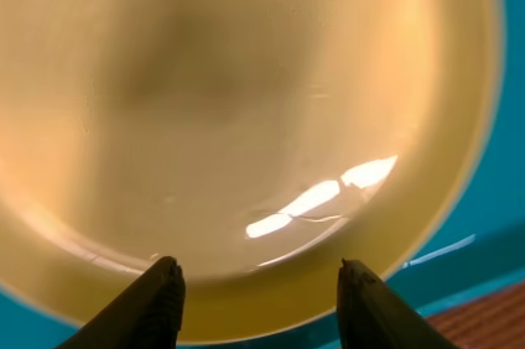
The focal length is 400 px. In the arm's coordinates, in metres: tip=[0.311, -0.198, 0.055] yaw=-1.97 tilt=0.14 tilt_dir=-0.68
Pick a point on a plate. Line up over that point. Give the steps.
Plate: pixel (186, 98)
Spot straight below the gripper: (252, 182)
Gap right in the image ≈ -0.022 m
Gap up in the image ≈ 0.031 m
Image right, in the arm's axes = (cos(yaw), sin(yaw)) = (cos(-1.97), sin(-1.97)) = (-0.389, -0.921)
Image up, in the arm's axes = (-sin(yaw), cos(yaw)) = (0.921, -0.389)
Move = gap right * image right + gap up * image up = -0.022 * (-0.389, -0.921) + 0.031 * (0.921, -0.389) = (0.037, 0.008) m
New position = tip + move = (0.311, -0.198) + (0.037, 0.008) = (0.348, -0.190) m
Distance to move = sqrt(0.037^2 + 0.008^2) = 0.038 m
Already lined up (within 0.02 m)? 0.038 >= 0.02, so no
